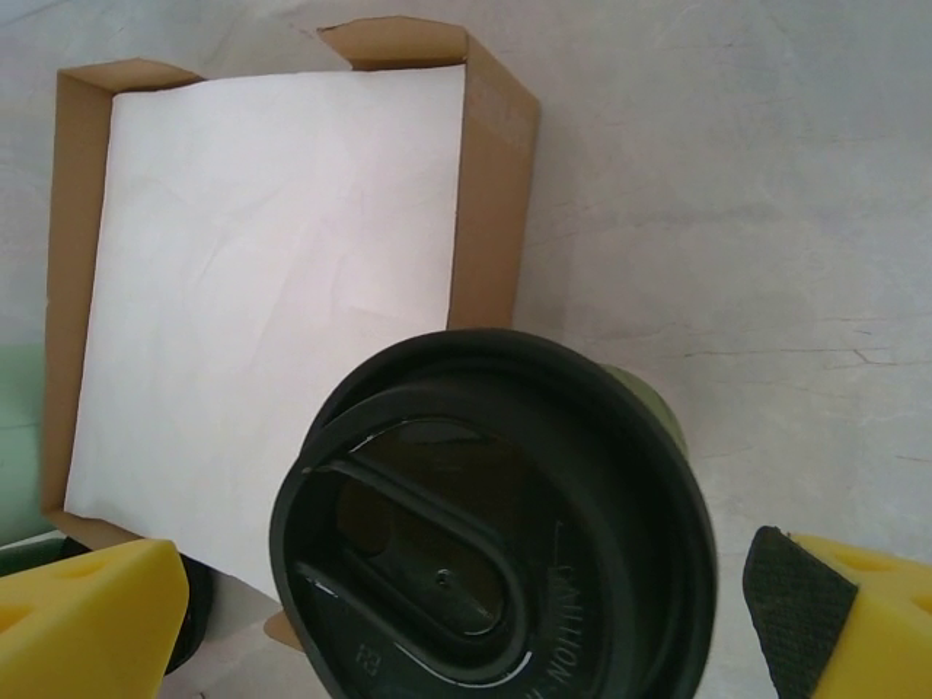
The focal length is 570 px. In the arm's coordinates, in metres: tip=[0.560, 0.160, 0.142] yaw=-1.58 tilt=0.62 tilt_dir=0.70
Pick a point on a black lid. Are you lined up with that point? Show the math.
Black lid: at (495, 539)
Where the gripper would land if lowered vertically: (474, 562)
Gap right in the image ≈ 0.004 m
Gap up in the image ≈ 0.004 m
Image right, in the arm's axes = (cos(yaw), sin(yaw)) = (cos(-1.58), sin(-1.58)) = (-0.009, -1.000)
Image up, in the arm's axes = (-sin(yaw), cos(yaw)) = (1.000, -0.009)
Move = gap right · image right + gap up · image up = 0.004 · (-0.009, -1.000) + 0.004 · (1.000, -0.009) = (0.004, -0.004) m
Goal = tip + move = (0.560, 0.160) + (0.004, -0.004) = (0.564, 0.156) m
Length of the move = √(0.004² + (-0.004)²) = 0.006 m
Lined up (within 0.02 m)? 0.006 < 0.02, so yes
